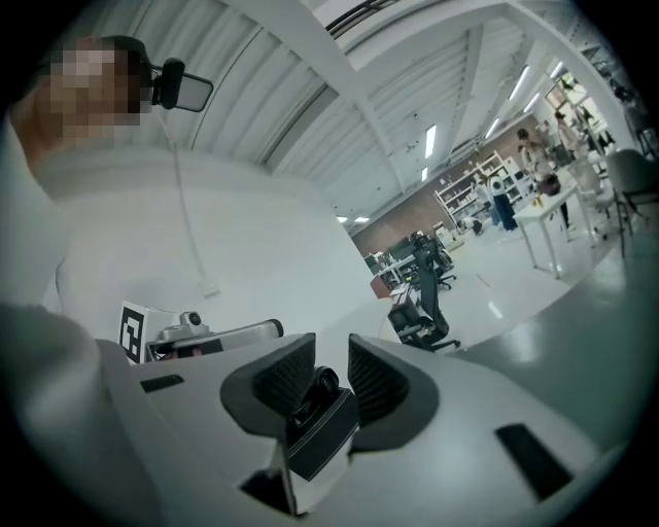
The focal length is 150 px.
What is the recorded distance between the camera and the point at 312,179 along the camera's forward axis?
7.862 ft

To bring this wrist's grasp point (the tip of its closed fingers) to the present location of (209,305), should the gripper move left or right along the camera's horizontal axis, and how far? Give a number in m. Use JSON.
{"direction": "left", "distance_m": 0.585}

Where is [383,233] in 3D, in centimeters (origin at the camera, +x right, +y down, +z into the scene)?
(179.5, -91.1, 512.2)

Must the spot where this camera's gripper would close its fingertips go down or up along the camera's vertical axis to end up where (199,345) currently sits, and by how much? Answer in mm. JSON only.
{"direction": "down", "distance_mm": 27}

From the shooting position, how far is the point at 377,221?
16.896 ft

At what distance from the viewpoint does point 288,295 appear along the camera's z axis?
1.021 m

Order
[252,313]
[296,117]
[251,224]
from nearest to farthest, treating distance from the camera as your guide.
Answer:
[252,313] → [251,224] → [296,117]

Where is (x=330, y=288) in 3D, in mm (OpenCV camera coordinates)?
(-11, 264, 1390)

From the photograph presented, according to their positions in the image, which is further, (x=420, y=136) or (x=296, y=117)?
(x=420, y=136)

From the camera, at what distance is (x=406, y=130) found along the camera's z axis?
2.137m

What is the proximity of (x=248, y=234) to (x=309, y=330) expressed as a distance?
0.796 metres

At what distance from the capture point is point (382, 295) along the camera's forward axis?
2072 mm

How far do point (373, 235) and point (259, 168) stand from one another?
4.425 m

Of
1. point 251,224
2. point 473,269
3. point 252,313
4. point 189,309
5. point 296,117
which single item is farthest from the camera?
point 473,269

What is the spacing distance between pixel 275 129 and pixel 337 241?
4.761ft

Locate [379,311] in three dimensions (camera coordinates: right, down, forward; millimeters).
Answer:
(283, 303, 861)

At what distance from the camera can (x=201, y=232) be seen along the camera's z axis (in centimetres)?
74.8

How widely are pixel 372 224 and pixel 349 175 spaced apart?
268.6 cm

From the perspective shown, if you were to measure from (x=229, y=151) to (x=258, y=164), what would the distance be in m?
0.395

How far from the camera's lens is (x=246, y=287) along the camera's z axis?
2.701 ft

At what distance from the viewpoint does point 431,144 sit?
7.240ft

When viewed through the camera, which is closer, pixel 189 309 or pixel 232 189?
pixel 189 309

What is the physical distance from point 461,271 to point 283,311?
3.481 metres

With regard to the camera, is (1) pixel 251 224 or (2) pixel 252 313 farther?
(1) pixel 251 224

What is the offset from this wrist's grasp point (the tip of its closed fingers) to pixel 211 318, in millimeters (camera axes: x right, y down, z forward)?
(-561, 227, 497)

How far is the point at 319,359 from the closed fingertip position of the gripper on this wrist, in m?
0.748

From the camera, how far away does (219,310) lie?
25.75 inches
